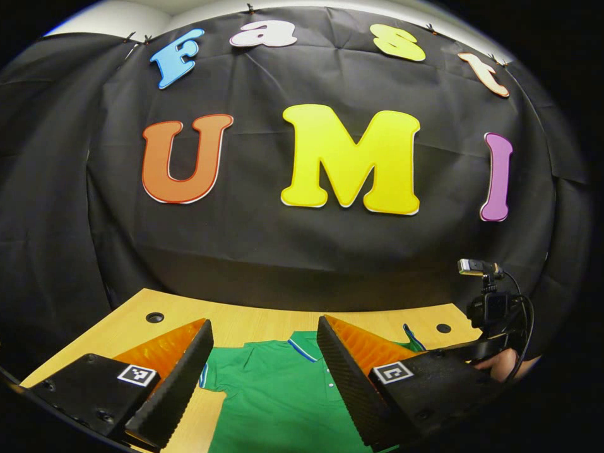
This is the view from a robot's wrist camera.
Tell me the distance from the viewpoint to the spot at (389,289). 525 mm
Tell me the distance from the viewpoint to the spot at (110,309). 443 mm
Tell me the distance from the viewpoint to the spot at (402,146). 419 mm
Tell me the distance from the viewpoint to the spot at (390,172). 434 mm
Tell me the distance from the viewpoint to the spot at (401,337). 415 mm
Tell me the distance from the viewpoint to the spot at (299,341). 408 mm
